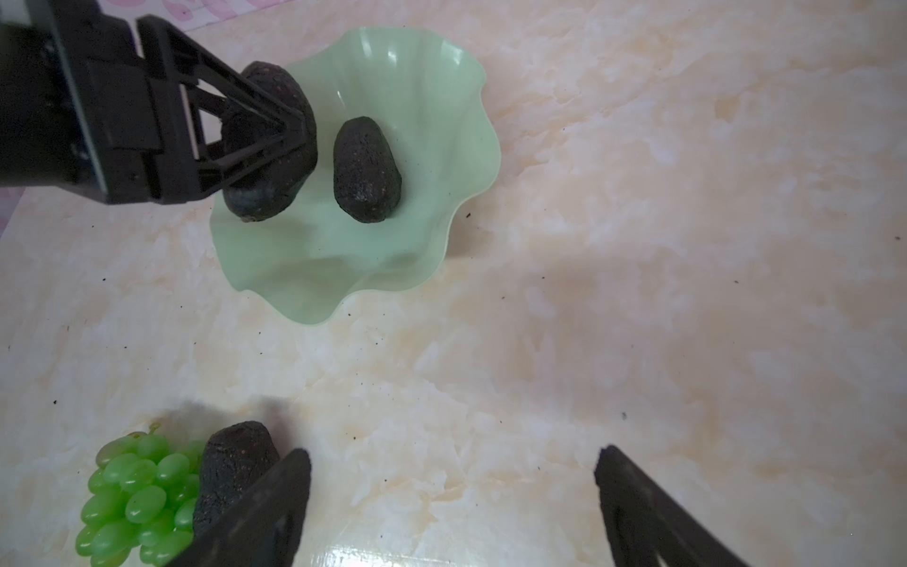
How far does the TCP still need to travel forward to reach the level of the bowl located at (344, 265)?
0.184 meters
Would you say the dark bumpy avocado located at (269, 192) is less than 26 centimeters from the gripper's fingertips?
yes
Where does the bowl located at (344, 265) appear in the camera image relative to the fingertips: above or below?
above
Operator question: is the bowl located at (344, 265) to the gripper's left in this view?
yes
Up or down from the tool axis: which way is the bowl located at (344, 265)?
down
